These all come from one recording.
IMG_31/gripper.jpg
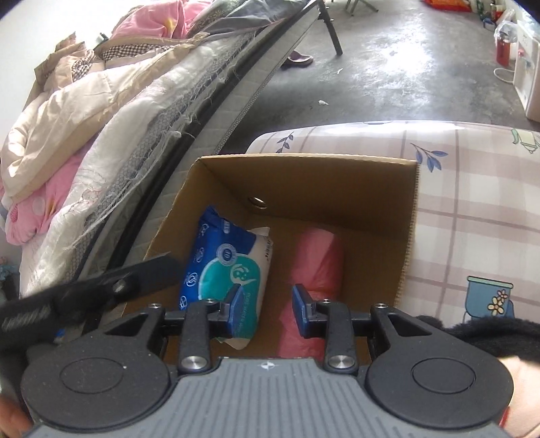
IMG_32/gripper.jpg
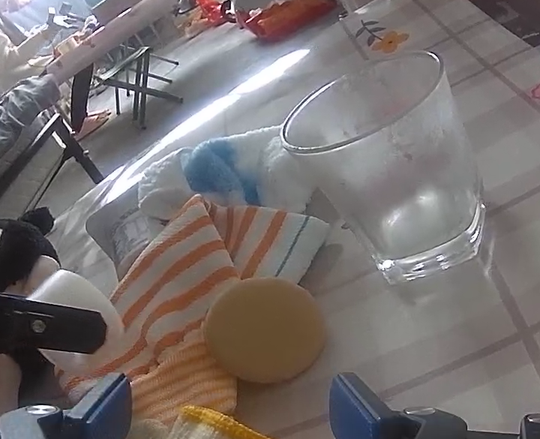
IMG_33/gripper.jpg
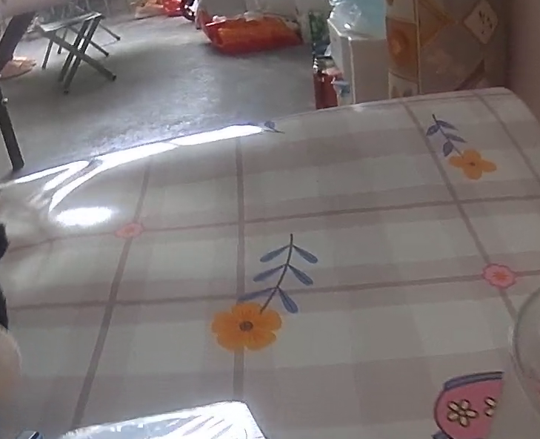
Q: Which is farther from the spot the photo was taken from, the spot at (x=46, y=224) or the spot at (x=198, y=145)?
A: spot at (x=198, y=145)
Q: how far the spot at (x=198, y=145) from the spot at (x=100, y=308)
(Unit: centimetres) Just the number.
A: 19.5
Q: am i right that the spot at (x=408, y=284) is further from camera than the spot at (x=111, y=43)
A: No
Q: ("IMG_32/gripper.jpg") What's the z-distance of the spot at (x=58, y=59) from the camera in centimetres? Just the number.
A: 264.6
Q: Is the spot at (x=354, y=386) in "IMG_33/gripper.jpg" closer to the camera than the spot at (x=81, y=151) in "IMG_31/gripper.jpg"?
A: Yes
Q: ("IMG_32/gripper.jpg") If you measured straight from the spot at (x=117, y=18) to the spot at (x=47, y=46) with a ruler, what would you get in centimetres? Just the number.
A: 57.0
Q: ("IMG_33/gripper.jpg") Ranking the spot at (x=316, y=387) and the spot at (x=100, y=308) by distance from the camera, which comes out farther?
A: spot at (x=100, y=308)
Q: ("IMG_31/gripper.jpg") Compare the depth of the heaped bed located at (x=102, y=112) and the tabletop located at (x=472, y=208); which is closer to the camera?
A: tabletop
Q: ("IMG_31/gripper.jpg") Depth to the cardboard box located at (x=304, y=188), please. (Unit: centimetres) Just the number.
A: 22.8
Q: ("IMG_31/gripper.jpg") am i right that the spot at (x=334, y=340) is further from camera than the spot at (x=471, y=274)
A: No
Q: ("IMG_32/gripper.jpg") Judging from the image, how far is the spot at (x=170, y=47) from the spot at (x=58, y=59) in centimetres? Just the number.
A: 108.2
